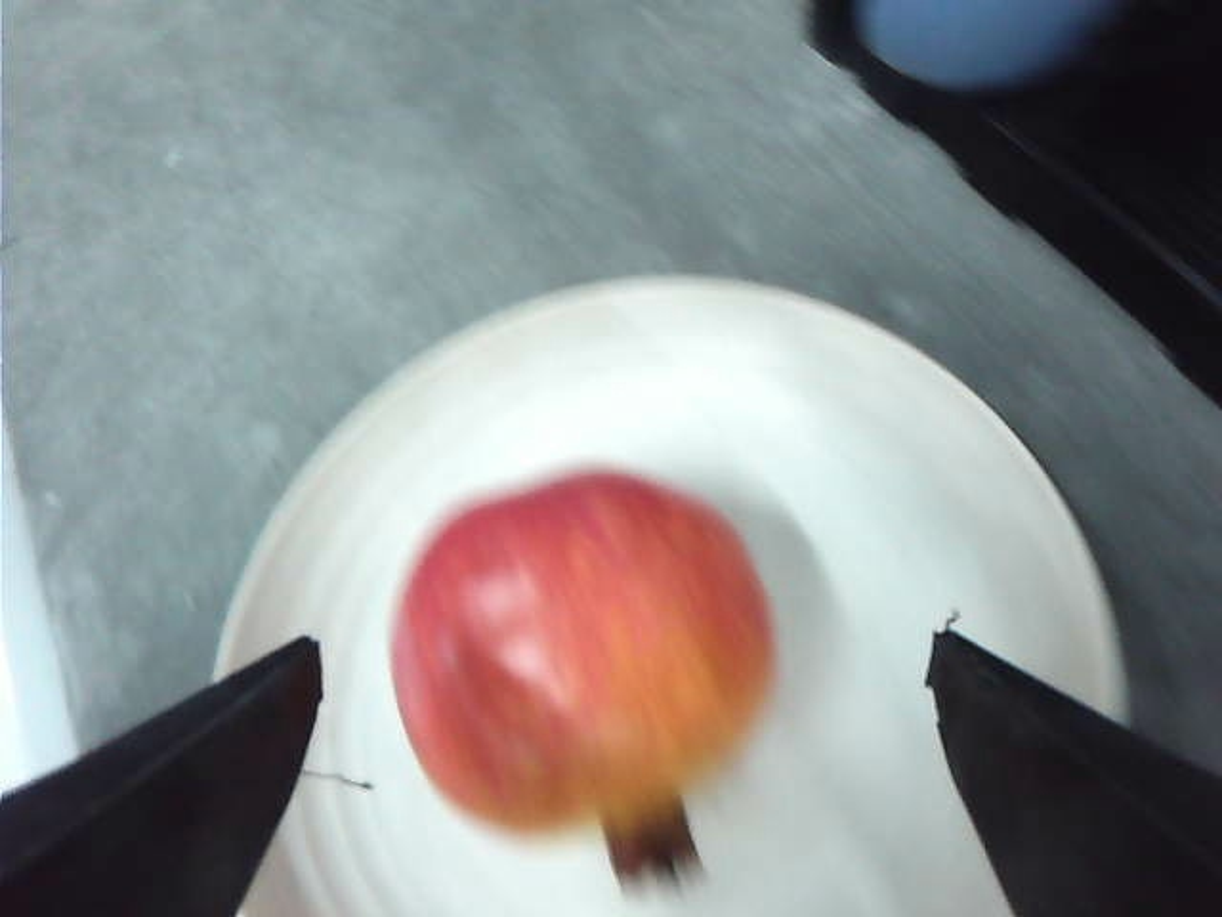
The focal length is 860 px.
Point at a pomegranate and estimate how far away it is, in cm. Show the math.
Location: (583, 639)
Edges: (506, 826), (652, 483)
Span in pixels = √((652 − 506)² + (826 − 483)²) = 373 px
Real span ≈ 7.2 cm
Distance = focal length × real span / span in pixels = 860 × 7.2 / 373 = 16.6 cm
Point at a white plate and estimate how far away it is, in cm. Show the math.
Location: (888, 505)
Edges: (237, 597), (1104, 597)
Span in pixels = 1104 − 237 = 867 px
Real span ≈ 20.8 cm
Distance = focal length × real span / span in pixels = 860 × 20.8 / 867 = 20.6 cm
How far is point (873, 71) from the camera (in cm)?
26.1
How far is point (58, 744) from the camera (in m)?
0.24
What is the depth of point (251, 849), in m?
0.09
